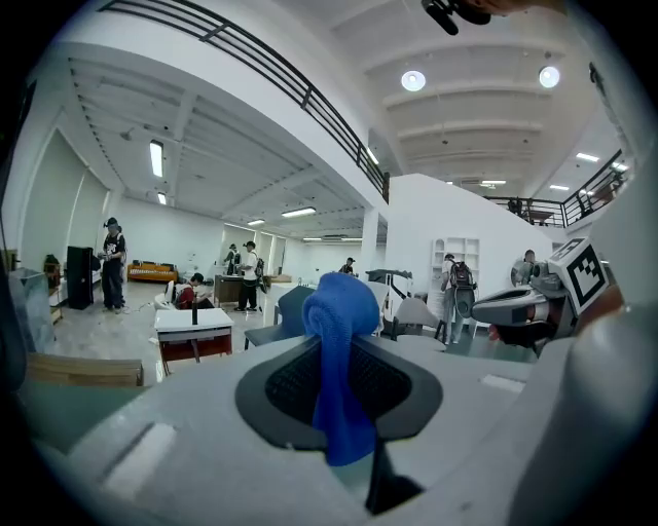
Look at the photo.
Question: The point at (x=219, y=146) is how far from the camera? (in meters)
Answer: Roughly 1.703 m.

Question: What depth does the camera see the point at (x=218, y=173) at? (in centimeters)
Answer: The point at (x=218, y=173) sits about 244.0 cm away.

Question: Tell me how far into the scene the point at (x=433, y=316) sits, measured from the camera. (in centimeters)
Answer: About 140.5 cm from the camera.

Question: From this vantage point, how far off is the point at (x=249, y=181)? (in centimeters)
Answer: I'd say 281.7 cm.

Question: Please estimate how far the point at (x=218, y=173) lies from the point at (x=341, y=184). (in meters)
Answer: I get 2.456 m.

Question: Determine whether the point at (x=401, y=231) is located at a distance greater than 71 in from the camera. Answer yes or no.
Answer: yes

